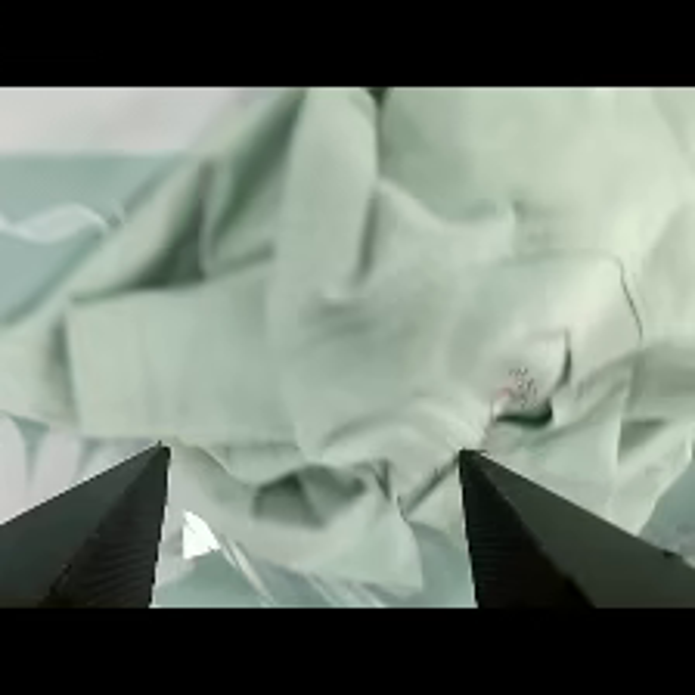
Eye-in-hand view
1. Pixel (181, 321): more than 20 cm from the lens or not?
yes
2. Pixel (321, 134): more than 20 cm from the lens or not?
yes
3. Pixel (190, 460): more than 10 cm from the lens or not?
yes
